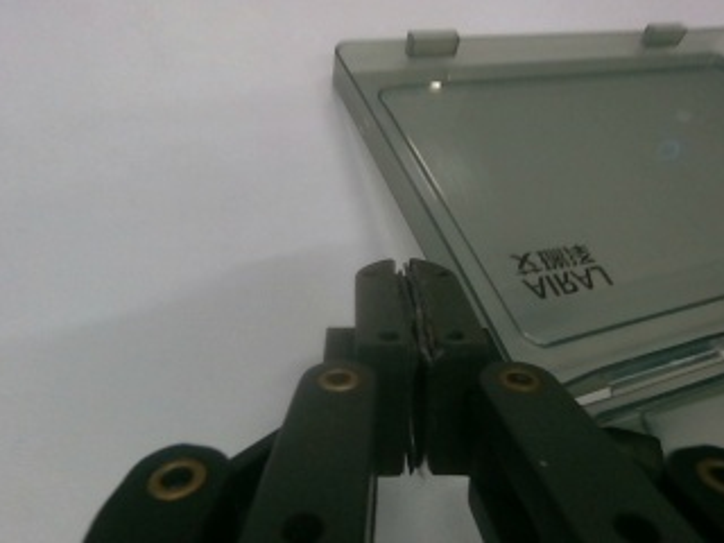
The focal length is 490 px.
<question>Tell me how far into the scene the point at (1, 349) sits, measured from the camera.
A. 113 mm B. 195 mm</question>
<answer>A.</answer>
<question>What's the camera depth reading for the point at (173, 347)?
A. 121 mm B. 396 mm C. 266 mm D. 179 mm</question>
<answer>A.</answer>
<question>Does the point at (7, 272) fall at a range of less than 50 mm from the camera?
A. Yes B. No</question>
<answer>B.</answer>
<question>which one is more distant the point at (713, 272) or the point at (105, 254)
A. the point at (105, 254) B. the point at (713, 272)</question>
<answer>B.</answer>
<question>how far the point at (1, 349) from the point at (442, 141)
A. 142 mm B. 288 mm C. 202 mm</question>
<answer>A.</answer>
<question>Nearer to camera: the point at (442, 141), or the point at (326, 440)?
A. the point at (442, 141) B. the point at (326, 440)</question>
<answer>B.</answer>
